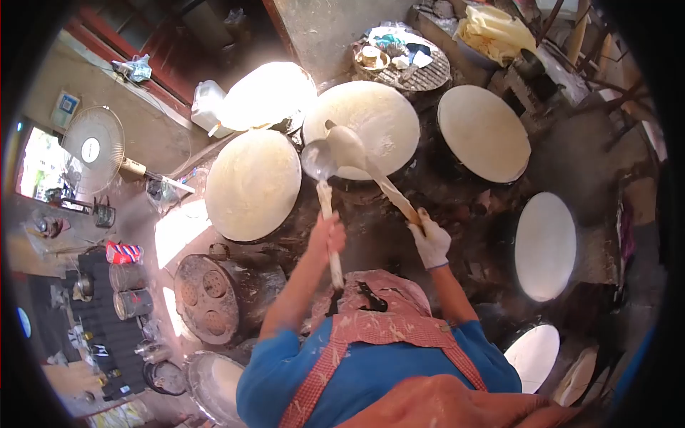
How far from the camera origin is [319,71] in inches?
54.23

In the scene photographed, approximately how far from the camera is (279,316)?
392 millimetres

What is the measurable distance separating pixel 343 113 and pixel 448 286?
59.9 cm

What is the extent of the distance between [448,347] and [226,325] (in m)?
0.75

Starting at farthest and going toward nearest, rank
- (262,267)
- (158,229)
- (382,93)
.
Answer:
(158,229)
(262,267)
(382,93)

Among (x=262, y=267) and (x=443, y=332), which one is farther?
(x=262, y=267)

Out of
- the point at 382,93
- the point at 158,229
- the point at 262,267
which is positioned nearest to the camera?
the point at 382,93

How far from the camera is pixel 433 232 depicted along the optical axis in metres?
0.48

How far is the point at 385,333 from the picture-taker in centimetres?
29.4

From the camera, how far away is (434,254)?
48.2 centimetres

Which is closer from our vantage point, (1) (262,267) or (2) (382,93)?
(2) (382,93)

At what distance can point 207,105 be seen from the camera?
1194 mm

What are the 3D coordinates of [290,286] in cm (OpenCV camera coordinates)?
(-9.8, 14.2, 41.8)

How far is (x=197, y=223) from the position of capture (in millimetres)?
1625

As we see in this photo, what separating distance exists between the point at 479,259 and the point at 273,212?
88.2 centimetres

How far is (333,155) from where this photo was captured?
20.77 inches

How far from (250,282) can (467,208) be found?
1.17 meters

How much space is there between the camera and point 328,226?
0.46m

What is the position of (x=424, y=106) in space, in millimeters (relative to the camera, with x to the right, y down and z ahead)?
(458, -593, 1012)

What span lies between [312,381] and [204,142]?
201.6 centimetres

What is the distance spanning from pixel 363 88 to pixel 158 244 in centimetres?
237.5

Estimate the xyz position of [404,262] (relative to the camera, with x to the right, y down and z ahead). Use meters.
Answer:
(0.406, 0.290, 1.306)
